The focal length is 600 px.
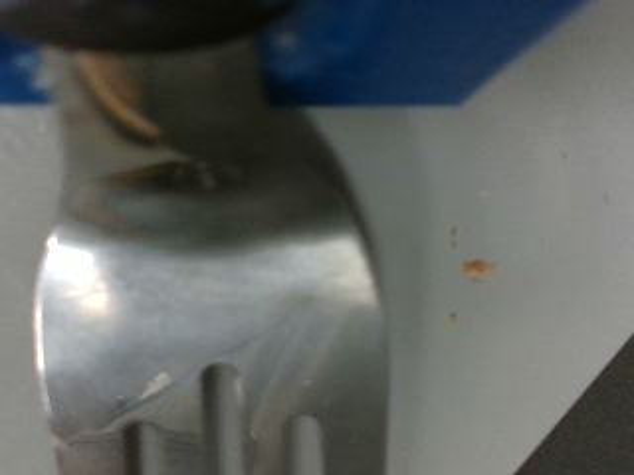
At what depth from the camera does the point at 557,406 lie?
116 millimetres

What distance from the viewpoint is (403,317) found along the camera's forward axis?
0.317 feet

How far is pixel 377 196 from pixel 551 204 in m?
0.032

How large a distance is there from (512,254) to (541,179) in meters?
0.013

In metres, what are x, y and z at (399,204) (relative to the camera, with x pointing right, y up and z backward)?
(0.011, 0.004, -0.090)

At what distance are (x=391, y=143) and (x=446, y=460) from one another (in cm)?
6.0

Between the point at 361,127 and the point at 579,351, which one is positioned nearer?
the point at 361,127

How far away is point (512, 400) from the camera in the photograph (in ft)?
0.365

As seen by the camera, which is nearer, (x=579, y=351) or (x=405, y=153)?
(x=405, y=153)

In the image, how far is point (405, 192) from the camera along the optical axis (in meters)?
0.090

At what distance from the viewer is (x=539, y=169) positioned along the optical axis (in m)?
0.098

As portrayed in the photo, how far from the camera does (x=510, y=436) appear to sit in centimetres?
11.4

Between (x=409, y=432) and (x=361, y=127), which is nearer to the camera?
(x=361, y=127)

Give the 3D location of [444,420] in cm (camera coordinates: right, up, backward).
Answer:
(2.1, -3.3, -10.7)

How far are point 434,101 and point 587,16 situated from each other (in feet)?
0.093

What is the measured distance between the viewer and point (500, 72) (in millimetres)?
89

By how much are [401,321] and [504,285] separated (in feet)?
0.064

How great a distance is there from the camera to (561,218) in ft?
0.336

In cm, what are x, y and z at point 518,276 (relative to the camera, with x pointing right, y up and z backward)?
(3.2, -0.7, -10.3)

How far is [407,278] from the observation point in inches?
3.73

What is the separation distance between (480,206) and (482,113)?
15 millimetres
